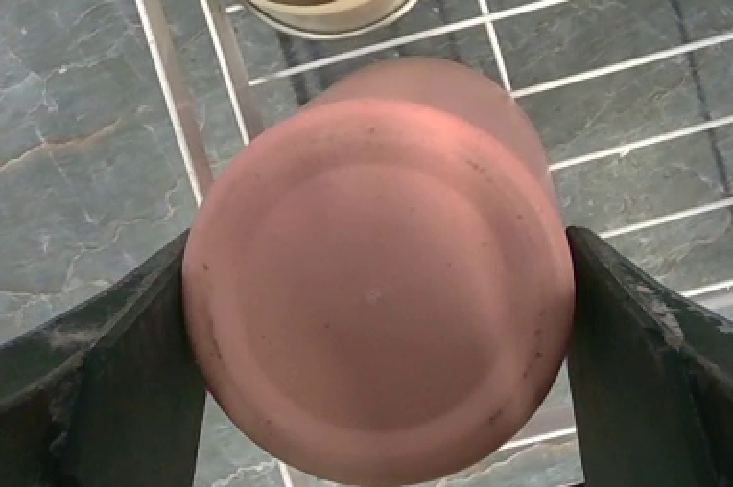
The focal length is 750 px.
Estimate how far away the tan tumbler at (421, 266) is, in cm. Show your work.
True span ≈ 5.8 cm
Edge pixels: (189, 325), (563, 231)
Span in pixels = √((563 − 189)² + (325 − 231)²) = 386 px
Distance = focal length × true span / span in pixels = 750 × 5.8 / 386 = 11.3 cm
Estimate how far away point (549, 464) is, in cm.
29.2
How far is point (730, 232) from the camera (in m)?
0.287
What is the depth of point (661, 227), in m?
0.288
